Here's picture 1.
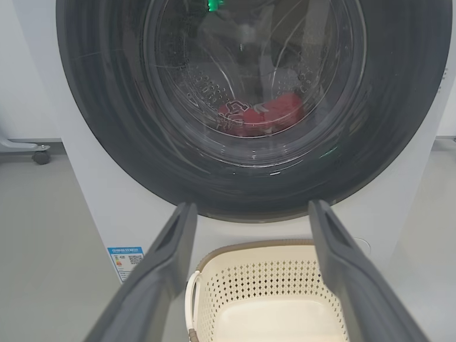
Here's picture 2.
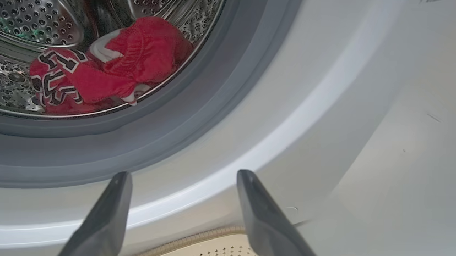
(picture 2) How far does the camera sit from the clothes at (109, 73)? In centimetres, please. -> 24.3
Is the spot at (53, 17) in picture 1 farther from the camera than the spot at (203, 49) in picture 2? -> Yes.
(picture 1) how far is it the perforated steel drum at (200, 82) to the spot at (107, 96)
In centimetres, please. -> 14.8
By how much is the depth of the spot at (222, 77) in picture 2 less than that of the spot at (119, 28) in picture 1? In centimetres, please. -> 13.4
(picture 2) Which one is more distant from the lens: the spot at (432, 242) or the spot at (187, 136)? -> spot at (432, 242)
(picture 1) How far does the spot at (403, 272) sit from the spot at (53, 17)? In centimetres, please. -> 77.6
